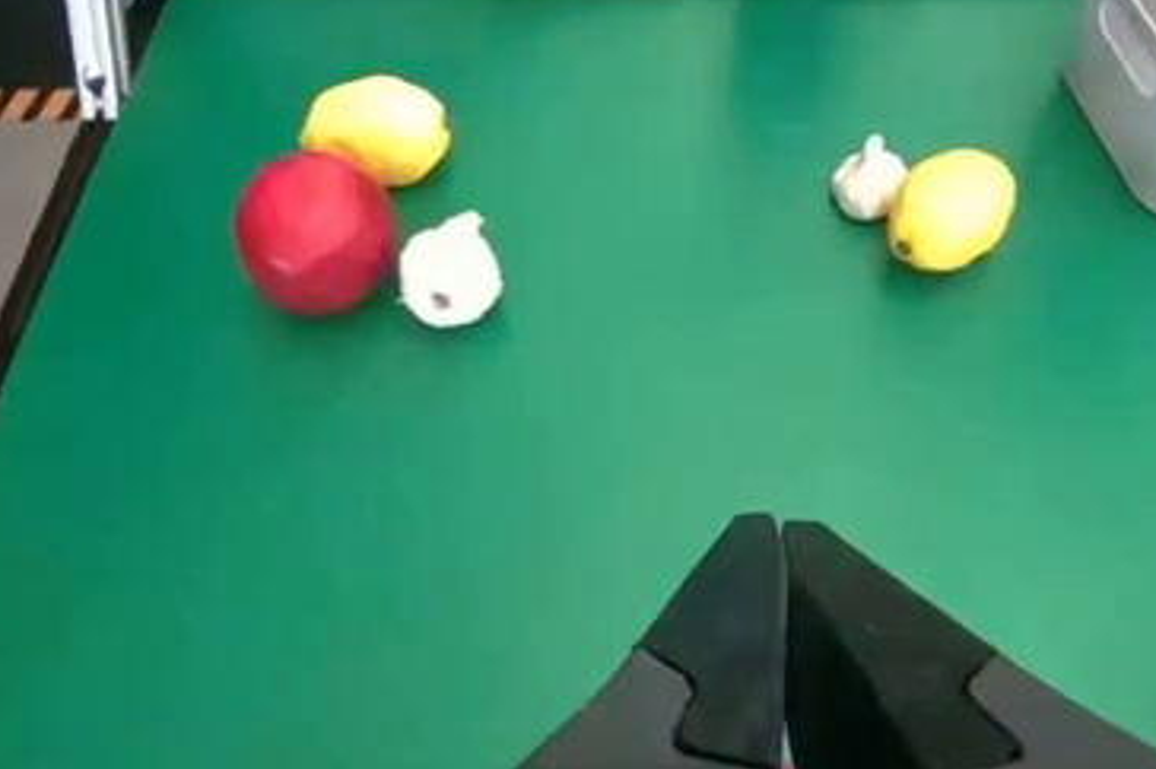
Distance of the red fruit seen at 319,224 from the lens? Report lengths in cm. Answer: Around 42.4 centimetres.
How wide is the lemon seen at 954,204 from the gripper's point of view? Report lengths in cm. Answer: Around 5.2 centimetres.
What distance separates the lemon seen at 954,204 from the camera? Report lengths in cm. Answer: Around 44.7 centimetres.
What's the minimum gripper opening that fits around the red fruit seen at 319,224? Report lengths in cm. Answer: Around 6.5 centimetres.
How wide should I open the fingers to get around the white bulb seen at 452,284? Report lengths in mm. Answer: Around 42 millimetres.
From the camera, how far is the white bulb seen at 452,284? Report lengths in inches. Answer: Around 17.2 inches.
